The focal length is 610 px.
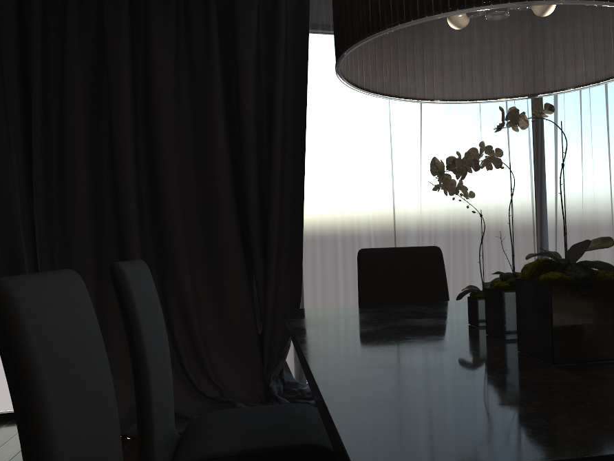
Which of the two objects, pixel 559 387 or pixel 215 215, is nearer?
pixel 559 387

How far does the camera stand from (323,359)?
1.23 m

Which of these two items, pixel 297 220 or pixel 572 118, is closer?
pixel 297 220

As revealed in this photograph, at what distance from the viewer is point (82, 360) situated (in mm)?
1019

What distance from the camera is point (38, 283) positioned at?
95 centimetres

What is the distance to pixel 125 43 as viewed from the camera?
3657mm

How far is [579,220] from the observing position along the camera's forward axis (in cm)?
443

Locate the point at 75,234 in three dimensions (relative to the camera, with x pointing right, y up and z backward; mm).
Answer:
(-1300, -23, -3551)

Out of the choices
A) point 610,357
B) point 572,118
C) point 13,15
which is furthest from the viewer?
point 572,118

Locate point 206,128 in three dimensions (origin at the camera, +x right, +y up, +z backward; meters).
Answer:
(-0.61, 0.63, -3.79)

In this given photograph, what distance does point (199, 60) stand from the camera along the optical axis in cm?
380

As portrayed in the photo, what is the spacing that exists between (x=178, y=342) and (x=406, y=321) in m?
2.27

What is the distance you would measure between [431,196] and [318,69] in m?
1.19

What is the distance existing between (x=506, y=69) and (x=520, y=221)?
308 centimetres

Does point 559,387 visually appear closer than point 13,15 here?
Yes

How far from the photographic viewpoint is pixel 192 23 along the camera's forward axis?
3807 mm

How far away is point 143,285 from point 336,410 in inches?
37.7

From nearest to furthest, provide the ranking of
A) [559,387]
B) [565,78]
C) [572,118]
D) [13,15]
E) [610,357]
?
[559,387] < [610,357] < [565,78] < [13,15] < [572,118]

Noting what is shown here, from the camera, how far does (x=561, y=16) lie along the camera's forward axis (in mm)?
1139

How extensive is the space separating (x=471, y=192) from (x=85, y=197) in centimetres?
263

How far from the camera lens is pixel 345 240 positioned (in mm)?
4163

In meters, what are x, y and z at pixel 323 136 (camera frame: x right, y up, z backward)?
(0.12, 0.64, -4.13)

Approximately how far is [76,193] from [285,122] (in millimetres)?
1320
